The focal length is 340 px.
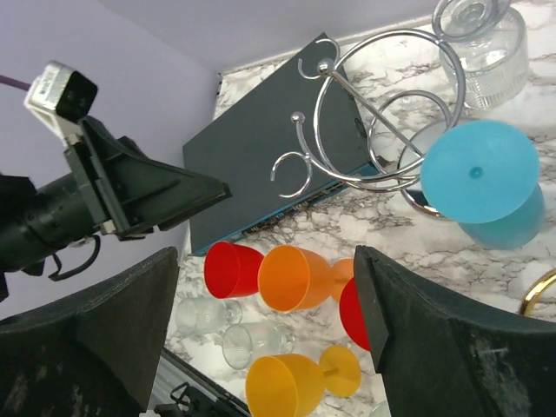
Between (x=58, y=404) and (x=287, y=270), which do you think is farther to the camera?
(x=287, y=270)

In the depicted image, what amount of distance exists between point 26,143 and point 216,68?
0.475 metres

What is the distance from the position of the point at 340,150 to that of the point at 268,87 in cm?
24.4

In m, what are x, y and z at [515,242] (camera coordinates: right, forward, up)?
(0.238, 0.342, -0.032)

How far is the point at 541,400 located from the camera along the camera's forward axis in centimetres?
4.9

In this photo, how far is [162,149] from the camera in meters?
0.839

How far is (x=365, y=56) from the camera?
0.614 m

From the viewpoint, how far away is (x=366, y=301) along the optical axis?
13.5cm

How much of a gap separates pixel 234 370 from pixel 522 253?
53.6 centimetres

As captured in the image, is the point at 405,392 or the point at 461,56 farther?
the point at 461,56

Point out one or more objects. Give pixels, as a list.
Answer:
- blue glass [478, 169]

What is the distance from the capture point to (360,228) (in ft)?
1.824

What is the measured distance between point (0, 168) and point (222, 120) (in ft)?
1.410

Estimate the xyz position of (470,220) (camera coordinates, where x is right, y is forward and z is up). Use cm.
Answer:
(13.4, 23.8, -0.7)

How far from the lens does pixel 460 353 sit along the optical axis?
6.4 cm

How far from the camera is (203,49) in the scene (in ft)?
2.683

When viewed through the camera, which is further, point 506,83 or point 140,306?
point 506,83

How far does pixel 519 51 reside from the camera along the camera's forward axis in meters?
0.291
